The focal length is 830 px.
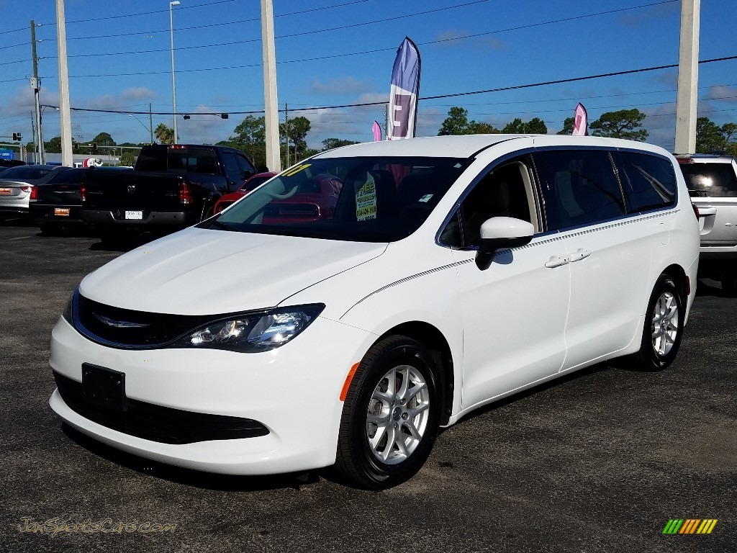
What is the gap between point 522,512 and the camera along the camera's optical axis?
376cm

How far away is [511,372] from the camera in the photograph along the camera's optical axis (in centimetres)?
467

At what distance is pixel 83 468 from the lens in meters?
4.26

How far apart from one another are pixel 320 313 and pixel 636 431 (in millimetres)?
2387

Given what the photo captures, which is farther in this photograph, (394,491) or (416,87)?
(416,87)

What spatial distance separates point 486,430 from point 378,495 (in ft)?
3.98

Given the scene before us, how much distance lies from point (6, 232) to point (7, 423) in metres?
16.1

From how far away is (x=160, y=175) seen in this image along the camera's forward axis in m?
14.0

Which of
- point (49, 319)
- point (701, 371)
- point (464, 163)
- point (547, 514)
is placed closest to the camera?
point (547, 514)

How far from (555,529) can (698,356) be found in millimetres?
3885

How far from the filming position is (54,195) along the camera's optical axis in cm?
1792

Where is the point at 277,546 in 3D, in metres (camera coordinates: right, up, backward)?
(-0.37, -1.11, -3.41)

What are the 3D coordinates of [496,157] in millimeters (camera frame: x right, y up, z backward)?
(746, 695, -4848)

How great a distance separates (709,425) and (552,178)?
5.89 ft

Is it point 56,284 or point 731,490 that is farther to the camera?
point 56,284

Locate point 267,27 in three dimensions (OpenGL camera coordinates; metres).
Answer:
(-3.23, 7.95, -26.48)

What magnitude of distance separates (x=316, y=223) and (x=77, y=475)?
6.09ft

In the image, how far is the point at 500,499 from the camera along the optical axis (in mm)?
3914

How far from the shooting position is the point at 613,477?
4215 millimetres

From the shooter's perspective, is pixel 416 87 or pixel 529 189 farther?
pixel 416 87

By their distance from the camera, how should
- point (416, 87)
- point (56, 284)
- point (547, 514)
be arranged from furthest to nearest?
1. point (416, 87)
2. point (56, 284)
3. point (547, 514)

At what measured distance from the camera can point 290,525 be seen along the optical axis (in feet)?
11.8

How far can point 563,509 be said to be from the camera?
3.79 metres
